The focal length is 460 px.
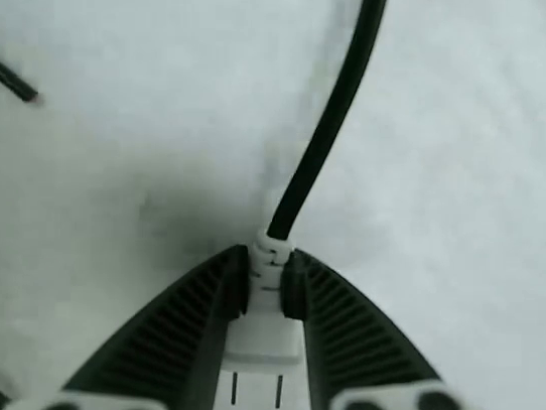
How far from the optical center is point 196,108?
0.334ft

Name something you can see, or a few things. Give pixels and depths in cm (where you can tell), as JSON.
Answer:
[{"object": "white plug", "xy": [263, 332], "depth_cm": 13.1}, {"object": "white counter", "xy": [483, 115], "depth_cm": 10.1}, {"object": "black cord", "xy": [329, 115]}]

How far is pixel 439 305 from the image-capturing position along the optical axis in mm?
135

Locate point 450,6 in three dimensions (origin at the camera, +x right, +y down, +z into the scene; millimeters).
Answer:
(35, -39, 89)

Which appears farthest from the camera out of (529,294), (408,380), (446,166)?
(529,294)

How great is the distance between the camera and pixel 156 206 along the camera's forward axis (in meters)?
0.117

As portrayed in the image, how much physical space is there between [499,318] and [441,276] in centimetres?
2.6

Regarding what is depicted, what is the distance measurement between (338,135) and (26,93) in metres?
0.070

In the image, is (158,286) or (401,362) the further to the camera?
(158,286)

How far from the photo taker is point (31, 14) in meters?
0.091

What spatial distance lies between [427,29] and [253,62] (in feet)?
0.117

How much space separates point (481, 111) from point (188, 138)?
0.216 feet

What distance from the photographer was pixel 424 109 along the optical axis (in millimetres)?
101

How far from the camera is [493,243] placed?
0.398ft

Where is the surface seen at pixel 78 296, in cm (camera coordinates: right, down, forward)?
(-5.7, 2.7, 13.5)

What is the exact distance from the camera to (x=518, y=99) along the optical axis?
3.91 inches

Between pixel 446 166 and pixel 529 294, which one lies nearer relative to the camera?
pixel 446 166

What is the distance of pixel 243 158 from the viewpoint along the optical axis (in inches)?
4.28
